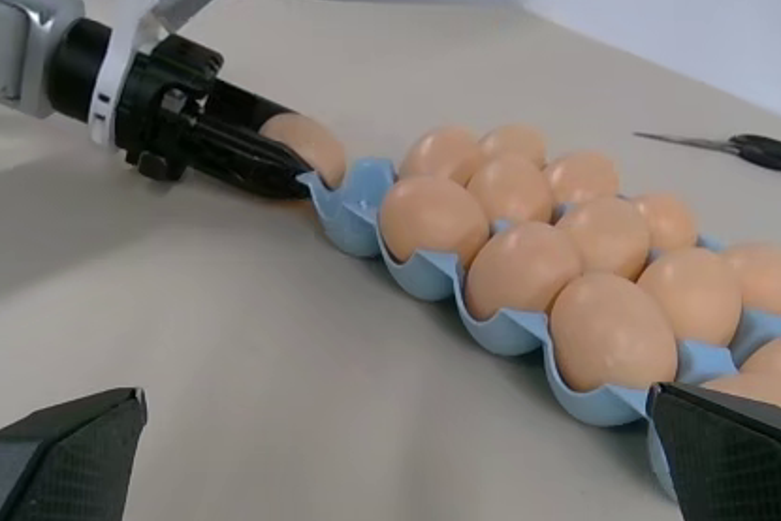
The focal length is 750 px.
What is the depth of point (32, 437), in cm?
7.7
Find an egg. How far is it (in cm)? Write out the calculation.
Position in the image: (610, 331)
Edge pixels: (552, 333), (670, 329)
Apparent size = √((670 - 552)² + (333 - 329)²) = 118 px
True size ≈ 4.3 cm
Distance = focal length × true size / apparent size = 750 × 4.3 / 118 = 27.3 cm
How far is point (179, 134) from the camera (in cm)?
35.6
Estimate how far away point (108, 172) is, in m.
0.410
